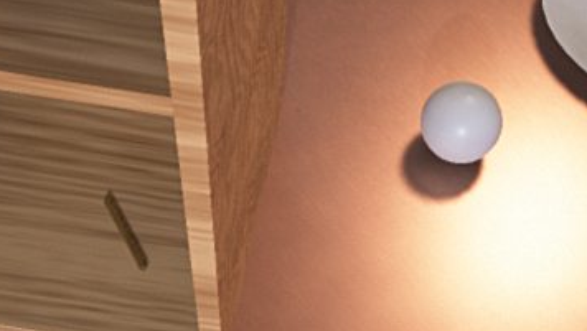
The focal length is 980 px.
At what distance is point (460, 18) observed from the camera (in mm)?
755

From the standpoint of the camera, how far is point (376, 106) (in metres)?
0.706

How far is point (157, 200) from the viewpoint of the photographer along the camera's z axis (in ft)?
2.115

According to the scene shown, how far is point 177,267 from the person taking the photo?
2.029 feet

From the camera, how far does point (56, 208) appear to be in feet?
2.099

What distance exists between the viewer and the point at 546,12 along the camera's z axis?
0.735 m
